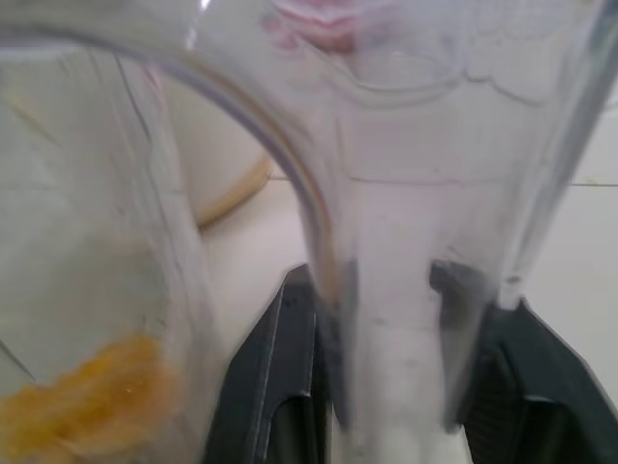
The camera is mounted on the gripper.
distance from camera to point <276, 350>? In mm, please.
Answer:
The depth is 65 mm.
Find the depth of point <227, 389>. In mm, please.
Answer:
It's about 60 mm away.
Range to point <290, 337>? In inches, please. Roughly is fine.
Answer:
The camera is 3 in from point <290, 337>.
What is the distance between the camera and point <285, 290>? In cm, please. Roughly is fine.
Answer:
Around 8 cm.
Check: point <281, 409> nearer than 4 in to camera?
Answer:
Yes.
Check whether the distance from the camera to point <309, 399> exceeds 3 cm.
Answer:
Yes.
